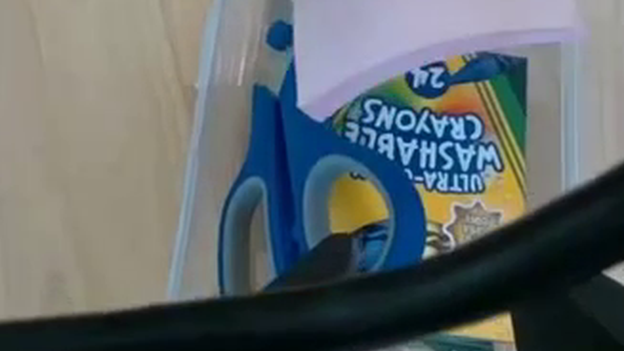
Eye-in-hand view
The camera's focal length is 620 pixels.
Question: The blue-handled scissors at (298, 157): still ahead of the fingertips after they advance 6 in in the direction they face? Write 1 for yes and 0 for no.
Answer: 0

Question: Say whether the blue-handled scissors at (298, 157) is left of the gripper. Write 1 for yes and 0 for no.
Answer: 1

